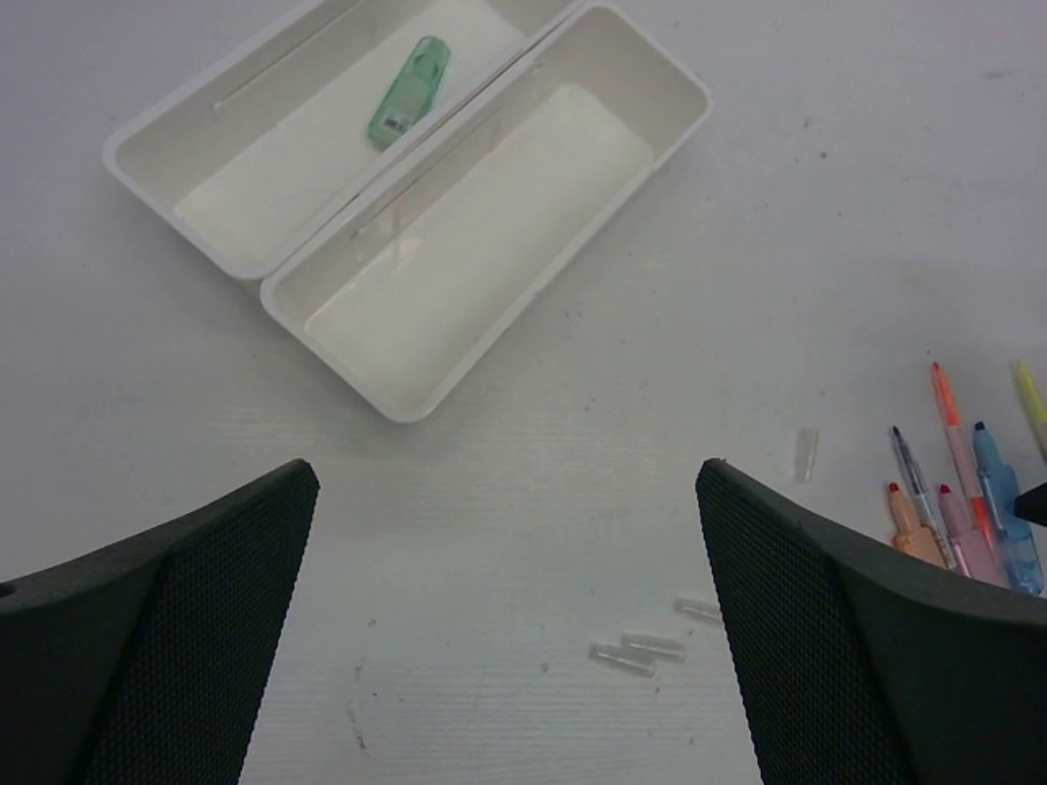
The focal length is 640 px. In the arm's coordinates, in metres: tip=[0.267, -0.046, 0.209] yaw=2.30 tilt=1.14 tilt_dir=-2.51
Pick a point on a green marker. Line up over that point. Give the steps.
Green marker: at (409, 98)
Going straight down, the gripper lands at: (433, 550)
Error right in the picture ~ -0.028 m
Error up in the picture ~ 0.249 m
Picture right, in the arm's axes = (cos(yaw), sin(yaw)) = (cos(2.30), sin(2.30)) = (-0.666, 0.746)
Picture up, in the arm's axes = (-sin(yaw), cos(yaw)) = (-0.746, -0.666)
Move = error right * picture right + error up * picture up = -0.028 * (-0.666, 0.746) + 0.249 * (-0.746, -0.666) = (-0.167, -0.187) m
New position = tip + move = (0.267, -0.046) + (-0.167, -0.187) = (0.100, -0.233) m
Length of the move = sqrt((-0.167)**2 + (-0.187)**2) = 0.251 m
Lined up already (within 0.02 m)? 0.251 >= 0.02, so no
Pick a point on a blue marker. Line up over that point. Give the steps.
Blue marker: at (998, 478)
Going straight down, the gripper lands at: (433, 550)
Error right in the picture ~ 0.368 m
Error up in the picture ~ 0.050 m
Picture right, in the arm's axes = (cos(yaw), sin(yaw)) = (cos(2.30), sin(2.30)) = (-0.666, 0.746)
Picture up, in the arm's axes = (-sin(yaw), cos(yaw)) = (-0.746, -0.666)
Move = error right * picture right + error up * picture up = 0.368 * (-0.666, 0.746) + 0.050 * (-0.746, -0.666) = (-0.282, 0.241) m
New position = tip + move = (0.267, -0.046) + (-0.282, 0.241) = (-0.015, 0.195) m
Length of the move = sqrt((-0.282)**2 + 0.241**2) = 0.371 m
Lined up already (within 0.02 m)? 0.371 >= 0.02, so no
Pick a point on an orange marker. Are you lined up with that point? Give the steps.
Orange marker: at (943, 391)
Going straight down, the gripper lands at: (433, 550)
Error right in the picture ~ 0.337 m
Error up in the picture ~ 0.109 m
Picture right, in the arm's axes = (cos(yaw), sin(yaw)) = (cos(2.30), sin(2.30)) = (-0.666, 0.746)
Picture up, in the arm's axes = (-sin(yaw), cos(yaw)) = (-0.746, -0.666)
Move = error right * picture right + error up * picture up = 0.337 * (-0.666, 0.746) + 0.109 * (-0.746, -0.666) = (-0.306, 0.179) m
New position = tip + move = (0.267, -0.046) + (-0.306, 0.179) = (-0.039, 0.133) m
Length of the move = sqrt((-0.306)**2 + 0.179**2) = 0.355 m
Lined up (within 0.02 m)? 0.355 >= 0.02, so no
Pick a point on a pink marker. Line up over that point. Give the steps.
Pink marker: at (975, 560)
Going straight down, the gripper lands at: (433, 550)
Error right in the picture ~ 0.340 m
Error up in the picture ~ -0.002 m
Picture right, in the arm's axes = (cos(yaw), sin(yaw)) = (cos(2.30), sin(2.30)) = (-0.666, 0.746)
Picture up, in the arm's axes = (-sin(yaw), cos(yaw)) = (-0.746, -0.666)
Move = error right * picture right + error up * picture up = 0.340 * (-0.666, 0.746) + (-0.002) * (-0.746, -0.666) = (-0.225, 0.255) m
New position = tip + move = (0.267, -0.046) + (-0.225, 0.255) = (0.042, 0.209) m
Length of the move = sqrt((-0.225)**2 + 0.255**2) = 0.340 m
Lined up already (within 0.02 m)? 0.340 >= 0.02, so no
